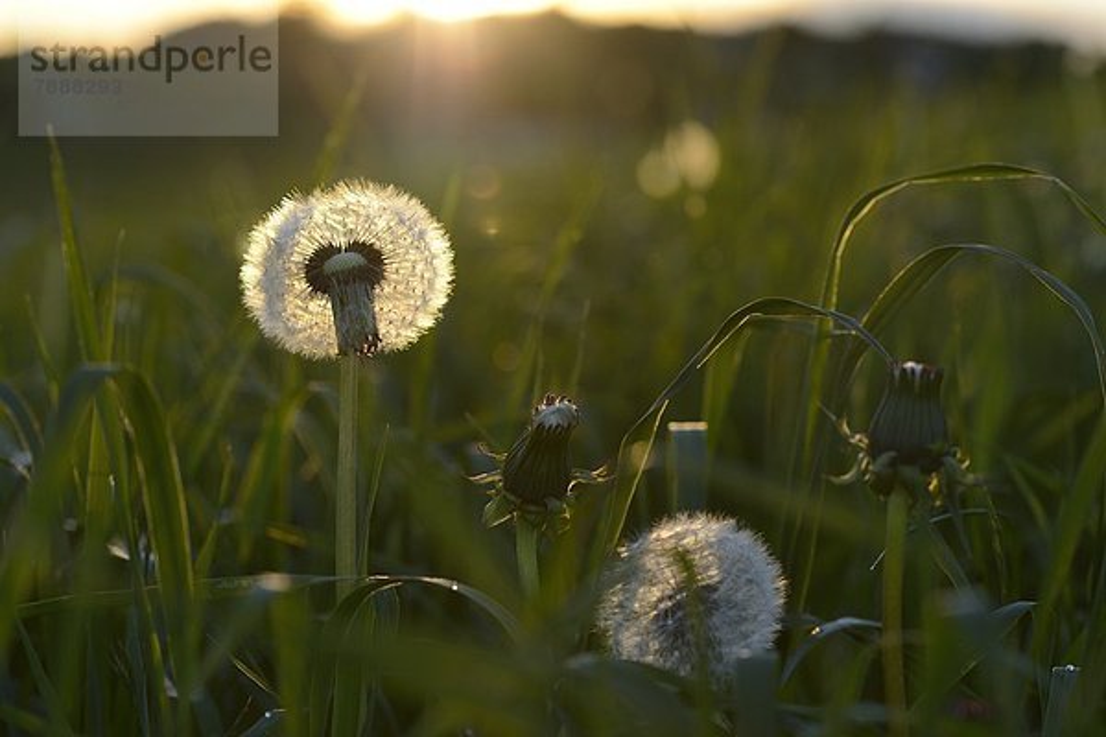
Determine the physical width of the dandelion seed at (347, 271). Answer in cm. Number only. 4.6
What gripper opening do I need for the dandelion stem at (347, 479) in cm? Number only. 0.4
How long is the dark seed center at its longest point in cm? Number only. 1.7
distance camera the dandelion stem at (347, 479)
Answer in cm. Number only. 46.0
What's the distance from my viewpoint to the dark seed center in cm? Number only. 47.7
